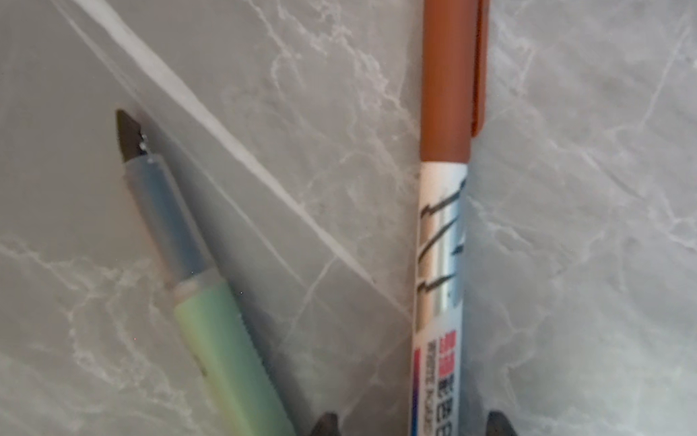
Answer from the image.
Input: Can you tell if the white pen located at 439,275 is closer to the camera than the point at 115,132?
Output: Yep.
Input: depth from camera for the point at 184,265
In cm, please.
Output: 10.4 cm.
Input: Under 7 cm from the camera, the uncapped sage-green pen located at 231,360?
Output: Nope.
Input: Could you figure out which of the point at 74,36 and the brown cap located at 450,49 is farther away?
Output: The point at 74,36.
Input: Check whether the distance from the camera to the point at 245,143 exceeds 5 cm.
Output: Yep.
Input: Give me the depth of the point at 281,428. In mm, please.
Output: 105 mm.
